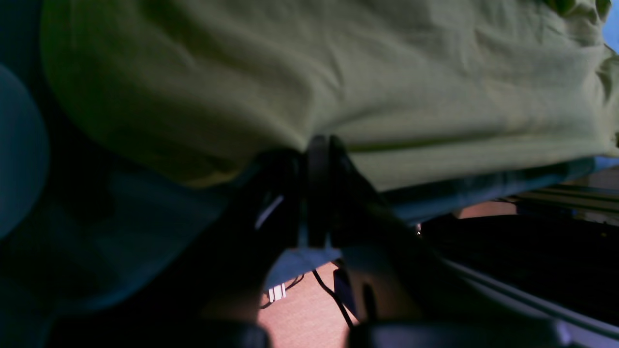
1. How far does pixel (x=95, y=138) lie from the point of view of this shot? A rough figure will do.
~0.12 m
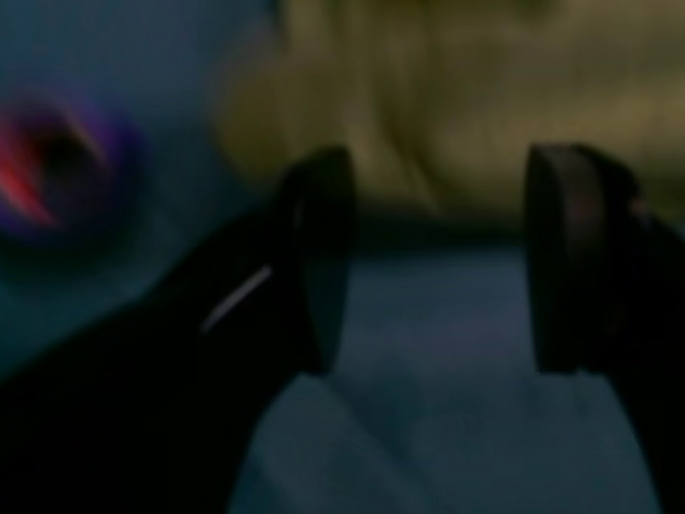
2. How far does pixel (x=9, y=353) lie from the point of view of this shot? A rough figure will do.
~0.21 m
